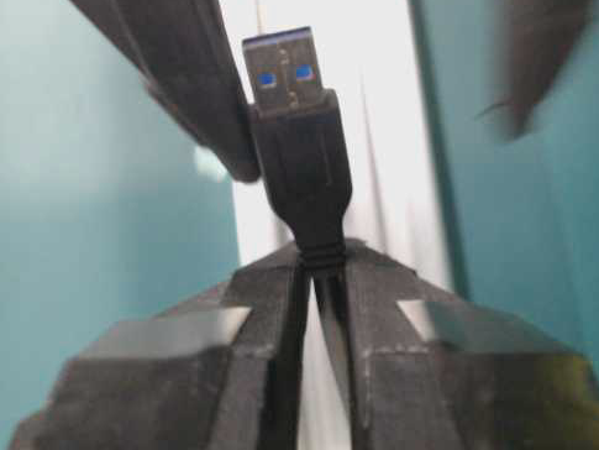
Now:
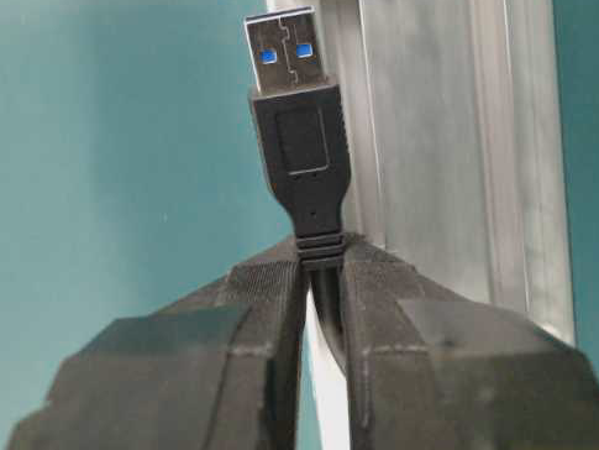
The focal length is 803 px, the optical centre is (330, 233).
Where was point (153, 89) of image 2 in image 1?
[158, 245]
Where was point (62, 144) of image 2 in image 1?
[89, 283]
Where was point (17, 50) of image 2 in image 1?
[67, 218]
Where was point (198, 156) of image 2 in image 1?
[186, 293]
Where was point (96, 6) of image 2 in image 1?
[124, 190]
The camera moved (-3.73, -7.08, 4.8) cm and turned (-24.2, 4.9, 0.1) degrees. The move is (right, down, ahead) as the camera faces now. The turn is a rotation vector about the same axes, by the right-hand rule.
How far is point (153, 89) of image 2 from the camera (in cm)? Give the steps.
In image 1: (158, 245)
Lens distortion: small
With the camera's turn undone = (158, 245) rotated by (24.2, -4.9, -0.1) degrees = (64, -118)
Disparity in y = -118 - 89 = -207 px
Pixels from centre = -118 - 233 = -351 px
Depth = (focal length * move down - pixels from centre * move ahead) / disparity = (803 * (-7.08) - (-351) * 4.8) / (-207) = (-5685.24 - (-1684.8)) / (-207) = -4000.44 / (-207) = 19.3 cm
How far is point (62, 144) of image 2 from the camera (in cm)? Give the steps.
In image 1: (89, 283)
Lens distortion: small
With the camera's turn undone = (89, 283) rotated by (24.2, -4.9, -0.1) degrees = (-8, -73)
Disparity in y = -73 - 144 = -217 px
Pixels from centre = -73 - 233 = -306 px
Depth = (focal length * move down - pixels from centre * move ahead) / disparity = (803 * (-7.08) - (-306) * 4.8) / (-217) = (-5685.24 - (-1468.8)) / (-217) = -4216.44 / (-217) = 19.4 cm
